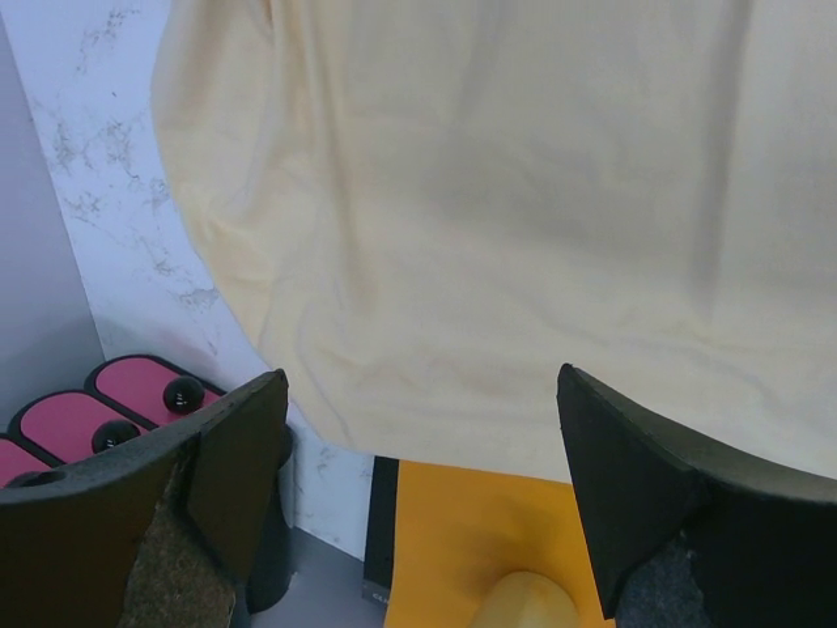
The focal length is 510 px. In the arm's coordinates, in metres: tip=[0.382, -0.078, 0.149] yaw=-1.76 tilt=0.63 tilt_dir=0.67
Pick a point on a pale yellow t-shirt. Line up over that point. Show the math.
Pale yellow t-shirt: pixel (442, 199)
Where the gripper would land: (553, 242)
Offset right in the picture ≈ -0.060 m
Offset up in the picture ≈ 0.015 m
Picture right, in the arm's axes = (cos(yaw), sin(yaw)) = (cos(-1.76), sin(-1.76)) = (-0.188, -0.982)
Picture up, in the arm's axes = (-sin(yaw), cos(yaw)) = (0.982, -0.188)
Move = offset right * picture right + offset up * picture up = -0.060 * (-0.188, -0.982) + 0.015 * (0.982, -0.188) = (0.026, 0.056) m
Goal = tip + move = (0.382, -0.078) + (0.026, 0.056) = (0.408, -0.022) m
Length of the move = sqrt(0.026^2 + 0.056^2) = 0.062 m
Lined up before moving (within 0.02 m)? 0.062 >= 0.02, so no
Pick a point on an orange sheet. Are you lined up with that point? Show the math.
Orange sheet: pixel (472, 529)
Where the gripper would land: (553, 242)
Offset right in the picture ≈ -0.033 m
Offset up in the picture ≈ -0.218 m
Picture right, in the arm's axes = (cos(yaw), sin(yaw)) = (cos(-1.76), sin(-1.76)) = (-0.188, -0.982)
Picture up, in the arm's axes = (-sin(yaw), cos(yaw)) = (0.982, -0.188)
Move = offset right * picture right + offset up * picture up = -0.033 * (-0.188, -0.982) + (-0.218) * (0.982, -0.188) = (-0.208, 0.073) m
Goal = tip + move = (0.382, -0.078) + (-0.208, 0.073) = (0.174, -0.005) m
Length of the move = sqrt((-0.208)^2 + 0.073^2) = 0.220 m
Lined up (within 0.02 m)? 0.220 >= 0.02, so no
